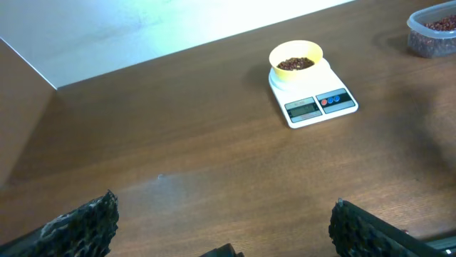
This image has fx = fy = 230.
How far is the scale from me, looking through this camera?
roughly 0.519 m
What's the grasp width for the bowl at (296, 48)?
roughly 0.118 m
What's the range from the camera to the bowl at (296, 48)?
roughly 0.574 m
